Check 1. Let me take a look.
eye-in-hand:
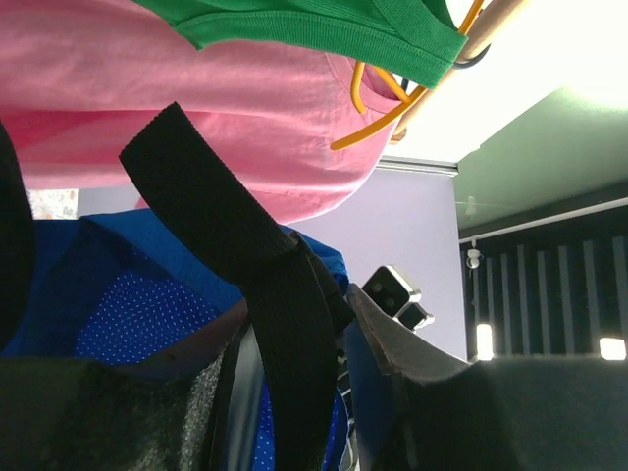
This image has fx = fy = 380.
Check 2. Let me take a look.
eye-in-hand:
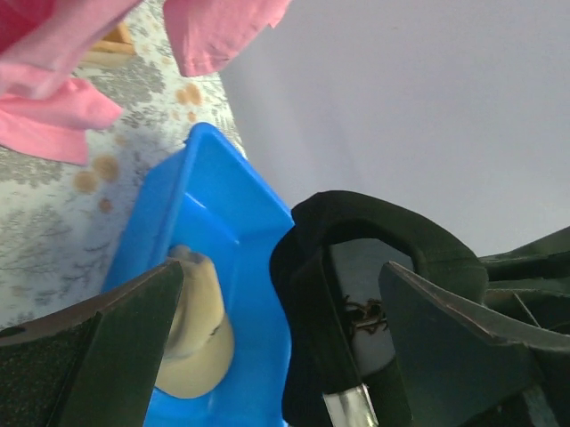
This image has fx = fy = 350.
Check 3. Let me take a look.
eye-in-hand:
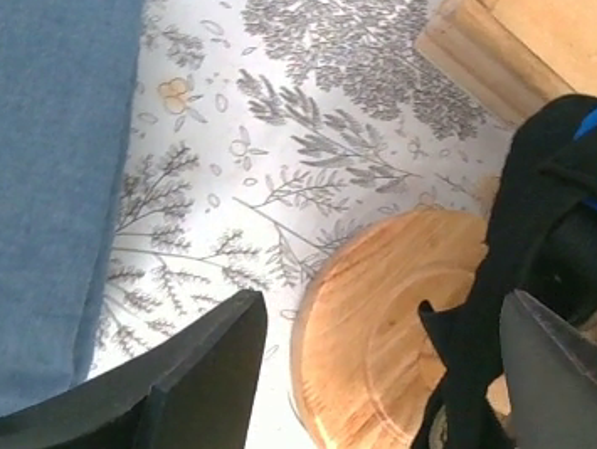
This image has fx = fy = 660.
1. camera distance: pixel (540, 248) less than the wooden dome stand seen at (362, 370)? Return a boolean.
true
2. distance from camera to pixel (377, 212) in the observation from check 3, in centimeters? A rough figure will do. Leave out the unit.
35
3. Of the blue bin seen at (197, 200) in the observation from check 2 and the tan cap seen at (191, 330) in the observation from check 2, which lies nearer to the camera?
tan cap
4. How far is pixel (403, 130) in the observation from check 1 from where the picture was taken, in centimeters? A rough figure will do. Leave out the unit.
60
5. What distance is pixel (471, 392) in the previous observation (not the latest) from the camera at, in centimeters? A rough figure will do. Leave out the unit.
8
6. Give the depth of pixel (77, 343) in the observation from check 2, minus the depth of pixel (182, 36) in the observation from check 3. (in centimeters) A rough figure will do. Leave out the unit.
-26
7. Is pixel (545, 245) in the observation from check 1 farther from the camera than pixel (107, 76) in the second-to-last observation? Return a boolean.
true
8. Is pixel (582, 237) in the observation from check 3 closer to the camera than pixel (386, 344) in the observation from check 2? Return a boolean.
true
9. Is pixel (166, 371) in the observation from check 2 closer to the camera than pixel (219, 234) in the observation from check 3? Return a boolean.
false
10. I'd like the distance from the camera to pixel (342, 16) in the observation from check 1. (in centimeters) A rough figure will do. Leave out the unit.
25
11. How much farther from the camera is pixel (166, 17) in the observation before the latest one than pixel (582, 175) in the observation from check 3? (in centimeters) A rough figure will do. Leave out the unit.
14
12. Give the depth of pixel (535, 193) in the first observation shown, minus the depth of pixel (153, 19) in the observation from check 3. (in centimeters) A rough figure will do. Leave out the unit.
175
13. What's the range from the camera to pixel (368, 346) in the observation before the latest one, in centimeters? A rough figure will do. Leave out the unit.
18
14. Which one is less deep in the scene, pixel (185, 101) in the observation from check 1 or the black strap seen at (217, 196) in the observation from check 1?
black strap seen at (217, 196) in the observation from check 1
